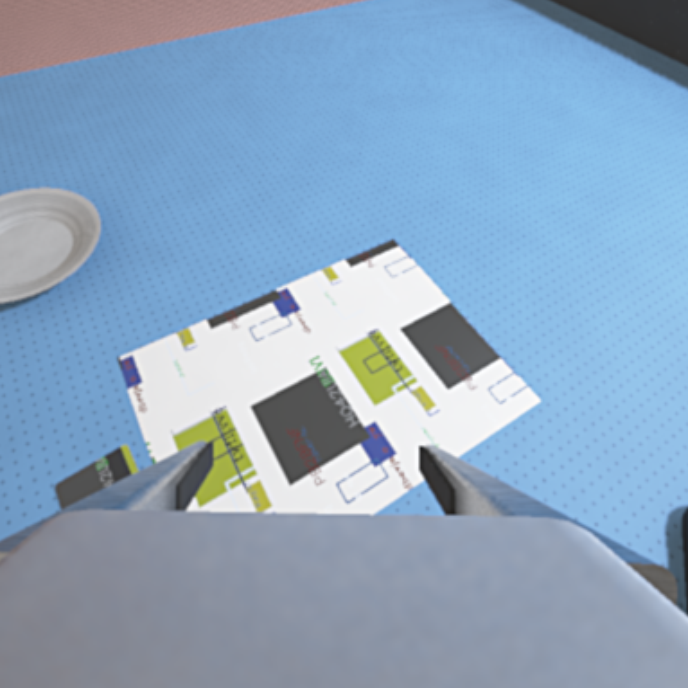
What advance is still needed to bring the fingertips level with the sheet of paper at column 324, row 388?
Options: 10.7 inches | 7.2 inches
7.2 inches
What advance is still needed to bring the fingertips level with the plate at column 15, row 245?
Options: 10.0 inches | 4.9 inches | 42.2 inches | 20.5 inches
10.0 inches
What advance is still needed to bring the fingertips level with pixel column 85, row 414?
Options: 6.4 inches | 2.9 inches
6.4 inches
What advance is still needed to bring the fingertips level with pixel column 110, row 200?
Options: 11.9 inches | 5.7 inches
11.9 inches
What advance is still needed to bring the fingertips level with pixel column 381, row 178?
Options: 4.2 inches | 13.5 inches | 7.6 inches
13.5 inches
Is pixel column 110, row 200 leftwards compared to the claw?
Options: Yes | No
Yes
